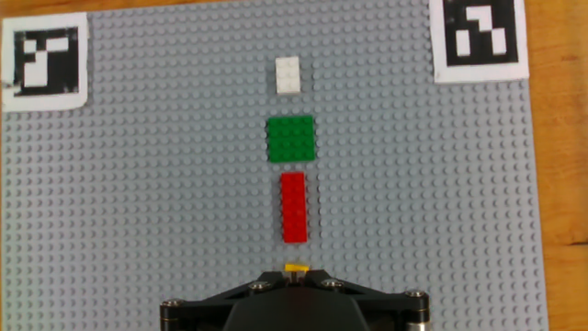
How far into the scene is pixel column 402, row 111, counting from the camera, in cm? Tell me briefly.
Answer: Close to 29.2 cm.
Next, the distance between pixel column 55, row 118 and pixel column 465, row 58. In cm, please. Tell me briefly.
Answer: Looks like 29.8 cm.
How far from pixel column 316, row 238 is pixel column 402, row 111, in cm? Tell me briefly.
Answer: Looks like 10.8 cm.
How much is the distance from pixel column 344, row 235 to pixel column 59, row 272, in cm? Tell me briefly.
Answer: 20.6 cm or so.
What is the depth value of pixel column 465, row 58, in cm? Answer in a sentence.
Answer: The camera is 29.0 cm from pixel column 465, row 58.
